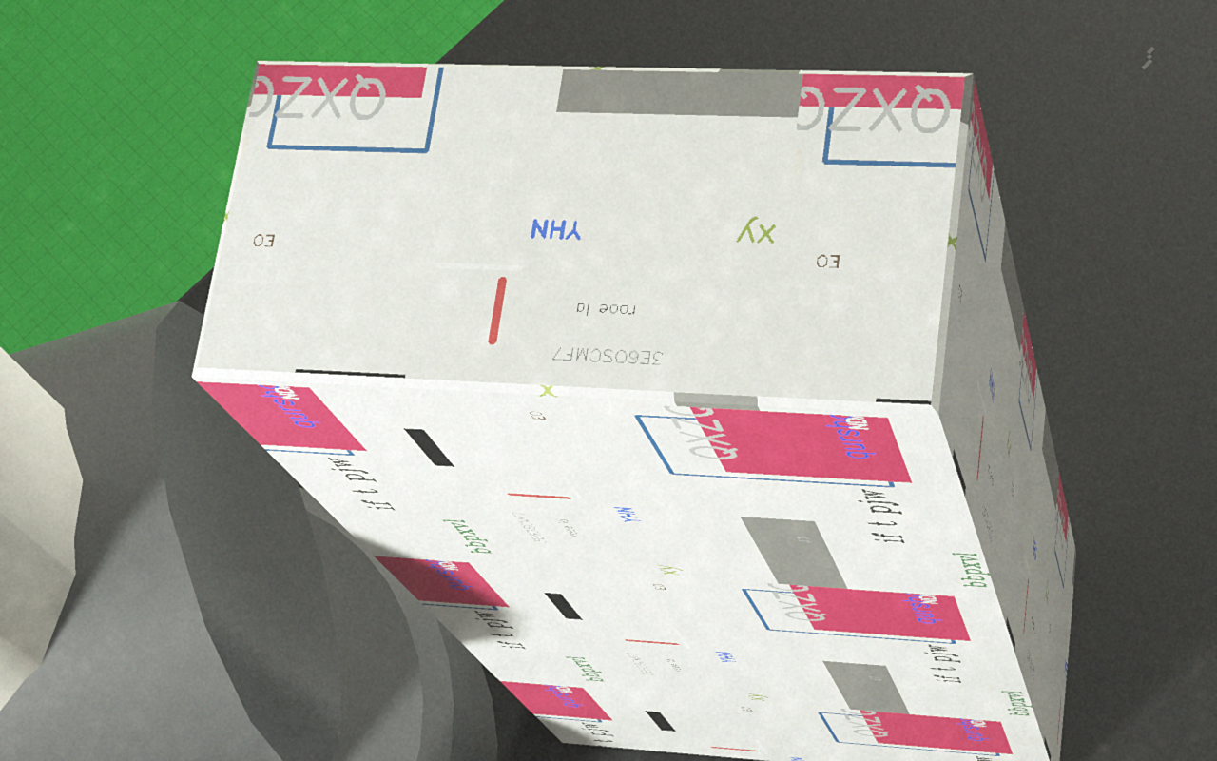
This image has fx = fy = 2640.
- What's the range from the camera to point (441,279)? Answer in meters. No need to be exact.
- roughly 0.29 m
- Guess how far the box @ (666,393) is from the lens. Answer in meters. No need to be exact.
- roughly 0.28 m
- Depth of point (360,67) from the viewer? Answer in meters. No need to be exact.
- roughly 0.31 m
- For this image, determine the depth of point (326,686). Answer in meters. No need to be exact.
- roughly 0.38 m
